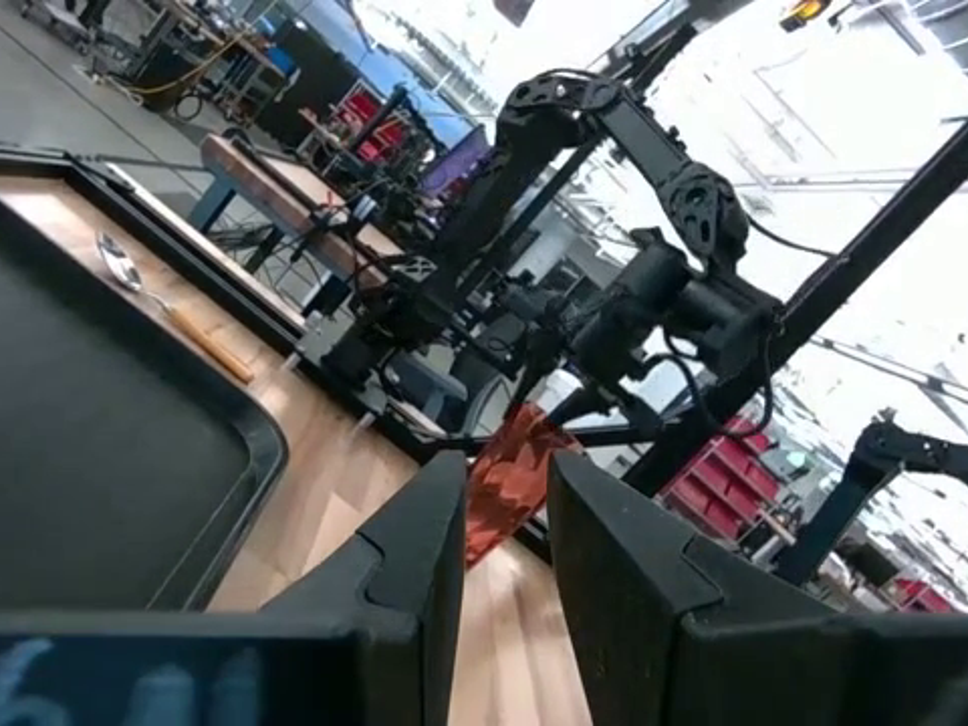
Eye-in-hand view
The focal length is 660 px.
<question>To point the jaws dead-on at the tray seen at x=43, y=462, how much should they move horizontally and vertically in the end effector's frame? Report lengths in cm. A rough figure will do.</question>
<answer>23 centimetres left and 11 centimetres down</answer>
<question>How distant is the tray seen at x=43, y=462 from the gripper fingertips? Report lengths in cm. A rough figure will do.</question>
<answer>~34 centimetres</answer>
